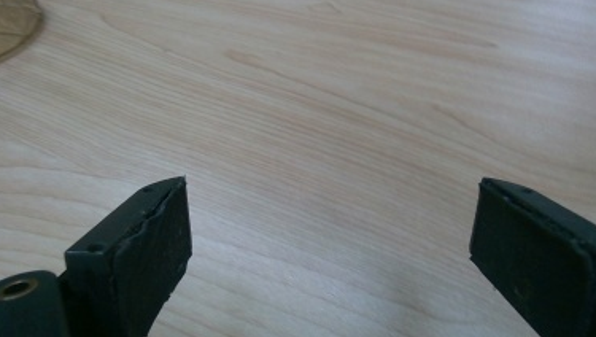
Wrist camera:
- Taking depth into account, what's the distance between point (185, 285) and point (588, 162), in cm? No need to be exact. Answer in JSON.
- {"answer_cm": 18}
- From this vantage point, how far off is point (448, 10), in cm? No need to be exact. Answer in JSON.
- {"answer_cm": 21}
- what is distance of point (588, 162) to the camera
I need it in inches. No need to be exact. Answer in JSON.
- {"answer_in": 6}
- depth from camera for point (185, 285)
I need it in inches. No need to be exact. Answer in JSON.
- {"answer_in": 5}
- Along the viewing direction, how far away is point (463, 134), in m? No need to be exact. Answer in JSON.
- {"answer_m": 0.16}
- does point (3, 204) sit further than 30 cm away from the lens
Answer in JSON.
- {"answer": false}
